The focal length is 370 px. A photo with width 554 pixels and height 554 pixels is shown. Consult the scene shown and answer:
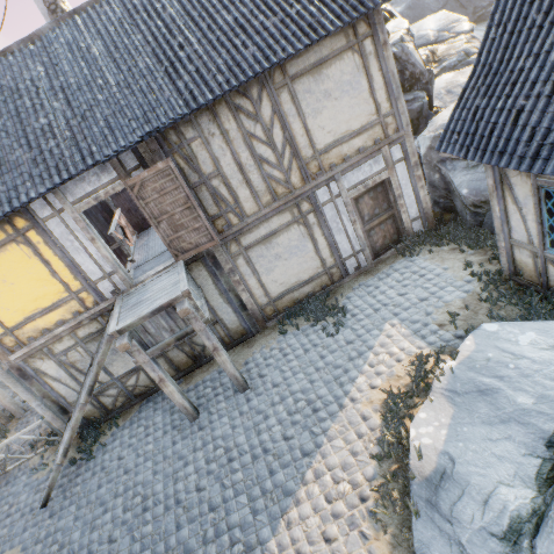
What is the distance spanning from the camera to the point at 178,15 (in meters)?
8.51

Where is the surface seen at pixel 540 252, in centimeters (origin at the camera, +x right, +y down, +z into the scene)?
(477, -43, 704)

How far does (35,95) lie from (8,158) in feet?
5.67

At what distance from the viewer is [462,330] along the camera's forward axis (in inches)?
304

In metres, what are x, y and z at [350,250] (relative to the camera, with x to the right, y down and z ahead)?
(2.01, -0.73, 10.48)

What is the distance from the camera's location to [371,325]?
893 cm

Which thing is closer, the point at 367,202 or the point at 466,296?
the point at 466,296

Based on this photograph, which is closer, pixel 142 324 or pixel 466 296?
pixel 142 324

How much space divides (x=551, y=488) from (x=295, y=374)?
4957mm

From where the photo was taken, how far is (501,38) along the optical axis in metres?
6.53

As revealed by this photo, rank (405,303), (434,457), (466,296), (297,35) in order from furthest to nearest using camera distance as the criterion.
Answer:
(405,303) > (466,296) > (297,35) > (434,457)

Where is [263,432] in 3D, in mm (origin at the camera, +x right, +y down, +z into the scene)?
(-306, 3255, 7686)

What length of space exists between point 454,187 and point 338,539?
29.4ft

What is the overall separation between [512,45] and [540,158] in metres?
2.16

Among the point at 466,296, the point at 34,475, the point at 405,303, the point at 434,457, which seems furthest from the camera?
the point at 34,475

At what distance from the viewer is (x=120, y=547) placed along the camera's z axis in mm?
6866

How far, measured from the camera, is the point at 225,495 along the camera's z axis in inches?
270

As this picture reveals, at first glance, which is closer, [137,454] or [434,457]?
[434,457]

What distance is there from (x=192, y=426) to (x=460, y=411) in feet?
18.9

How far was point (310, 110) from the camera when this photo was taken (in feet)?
28.7

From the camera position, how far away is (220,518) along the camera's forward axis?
21.4ft

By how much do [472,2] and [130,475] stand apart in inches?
1420

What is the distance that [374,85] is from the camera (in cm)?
895
